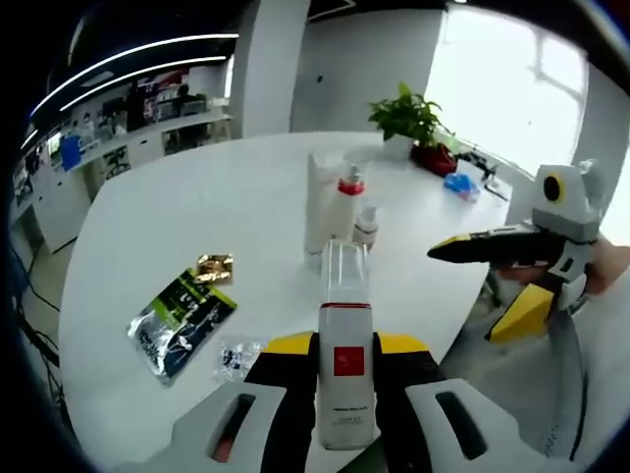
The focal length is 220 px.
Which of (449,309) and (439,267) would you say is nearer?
(449,309)

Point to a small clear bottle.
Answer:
(366, 224)

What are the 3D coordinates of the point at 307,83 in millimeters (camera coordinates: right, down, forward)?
(-184, -2354, 2714)

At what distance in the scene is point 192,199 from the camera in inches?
19.27

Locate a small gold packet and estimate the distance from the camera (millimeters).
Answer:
(213, 267), 321 millimeters

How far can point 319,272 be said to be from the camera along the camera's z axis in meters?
0.337

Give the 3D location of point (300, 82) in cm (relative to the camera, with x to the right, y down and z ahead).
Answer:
(-30.3, -244.1, 278.5)

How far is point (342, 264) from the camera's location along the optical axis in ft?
0.395

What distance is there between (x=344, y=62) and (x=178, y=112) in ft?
8.508

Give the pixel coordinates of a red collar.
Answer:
(351, 187)

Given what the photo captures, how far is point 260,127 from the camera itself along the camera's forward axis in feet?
8.336

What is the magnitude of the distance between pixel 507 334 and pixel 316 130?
11.065 ft

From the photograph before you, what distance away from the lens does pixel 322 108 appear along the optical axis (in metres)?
2.754

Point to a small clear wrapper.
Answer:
(239, 357)

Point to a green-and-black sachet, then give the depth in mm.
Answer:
(181, 318), 240 mm

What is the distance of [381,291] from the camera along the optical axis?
315 mm

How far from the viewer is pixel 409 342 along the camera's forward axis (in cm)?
8.3

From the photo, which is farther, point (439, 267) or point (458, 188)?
point (458, 188)

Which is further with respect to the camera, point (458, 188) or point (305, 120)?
point (305, 120)

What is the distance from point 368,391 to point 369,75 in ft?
9.557

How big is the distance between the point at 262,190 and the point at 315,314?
1.240ft

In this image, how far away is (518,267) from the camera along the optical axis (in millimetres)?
142

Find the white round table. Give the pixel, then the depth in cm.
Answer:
(195, 214), 43.7 cm
